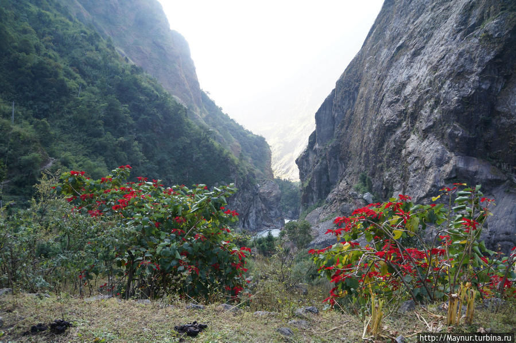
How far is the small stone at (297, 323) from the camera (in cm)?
277.0
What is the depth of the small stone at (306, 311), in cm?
329.1
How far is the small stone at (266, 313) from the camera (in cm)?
306.4
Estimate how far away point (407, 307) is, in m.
3.103
